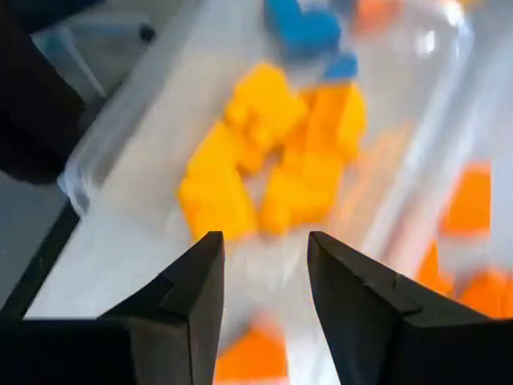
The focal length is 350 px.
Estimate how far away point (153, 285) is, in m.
0.07
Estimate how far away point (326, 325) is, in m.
0.09
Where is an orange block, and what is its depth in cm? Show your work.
Location: (466, 220)
Endpoints: (465, 167), (465, 235)
Apparent size = 235 - 167 = 68 px
Physical size ≈ 6.6 cm
Distance = focal length × physical size / apparent size = 350 × 6.6 / 68 = 34.0 cm
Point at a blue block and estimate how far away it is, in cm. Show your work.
Location: (343, 65)
Endpoints: (327, 66), (357, 66)
Apparent size = 357 - 327 = 30 px
Physical size ≈ 3.2 cm
Distance = focal length × physical size / apparent size = 350 × 3.2 / 30 = 37.3 cm
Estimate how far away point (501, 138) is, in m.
0.37
